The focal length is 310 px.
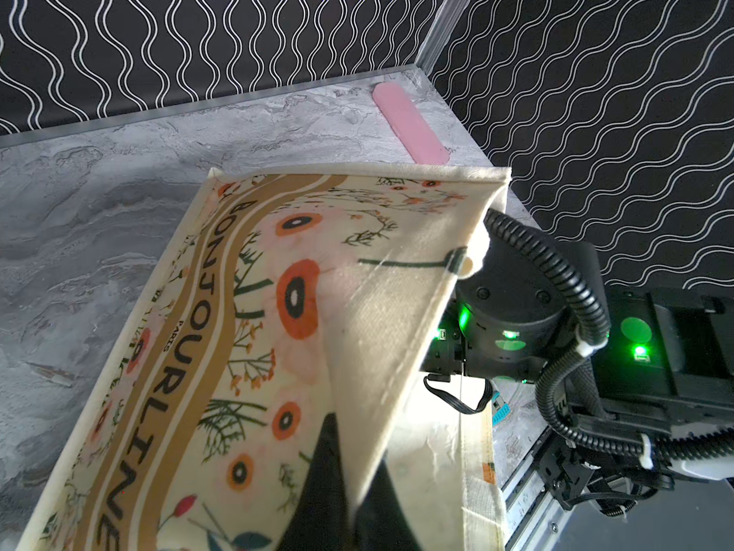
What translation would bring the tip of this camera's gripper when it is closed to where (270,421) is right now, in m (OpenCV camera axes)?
(-0.033, 0.007, 0.023)

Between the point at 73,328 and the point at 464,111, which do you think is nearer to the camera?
the point at 73,328

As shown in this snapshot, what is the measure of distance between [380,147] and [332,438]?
594mm

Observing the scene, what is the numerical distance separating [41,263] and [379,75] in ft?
2.216

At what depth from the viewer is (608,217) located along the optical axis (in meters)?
0.609

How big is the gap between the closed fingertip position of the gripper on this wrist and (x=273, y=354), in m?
0.054

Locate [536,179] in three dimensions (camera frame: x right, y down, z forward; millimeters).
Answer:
(372, -200, 689)

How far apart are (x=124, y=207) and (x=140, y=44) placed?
0.215m

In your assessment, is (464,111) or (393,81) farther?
(464,111)

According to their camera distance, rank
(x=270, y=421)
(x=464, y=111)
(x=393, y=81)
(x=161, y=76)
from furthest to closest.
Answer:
1. (x=464, y=111)
2. (x=393, y=81)
3. (x=161, y=76)
4. (x=270, y=421)

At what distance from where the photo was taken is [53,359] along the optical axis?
0.322 meters

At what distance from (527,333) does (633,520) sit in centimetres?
47.4

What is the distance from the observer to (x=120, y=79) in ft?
1.375

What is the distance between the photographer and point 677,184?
1.697 feet

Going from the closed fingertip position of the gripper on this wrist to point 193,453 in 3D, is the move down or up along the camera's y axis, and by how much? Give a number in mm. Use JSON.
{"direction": "down", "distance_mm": 25}

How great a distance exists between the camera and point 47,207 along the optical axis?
36.6cm

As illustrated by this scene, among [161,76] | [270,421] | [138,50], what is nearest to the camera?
[270,421]

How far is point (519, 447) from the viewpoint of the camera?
0.482 metres

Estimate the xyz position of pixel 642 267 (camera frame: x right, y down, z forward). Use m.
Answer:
(0.510, -0.016, 0.598)

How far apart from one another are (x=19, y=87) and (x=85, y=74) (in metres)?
0.074

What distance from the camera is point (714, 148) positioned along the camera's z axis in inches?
18.55

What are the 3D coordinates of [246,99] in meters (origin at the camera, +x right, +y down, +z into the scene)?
(-0.221, -0.301, 0.537)

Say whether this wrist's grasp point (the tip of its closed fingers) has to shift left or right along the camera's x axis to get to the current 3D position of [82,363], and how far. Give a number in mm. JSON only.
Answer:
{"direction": "left", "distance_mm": 311}

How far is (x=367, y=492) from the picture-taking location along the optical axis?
69mm

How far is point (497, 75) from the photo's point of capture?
670 mm

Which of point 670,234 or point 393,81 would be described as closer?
point 670,234
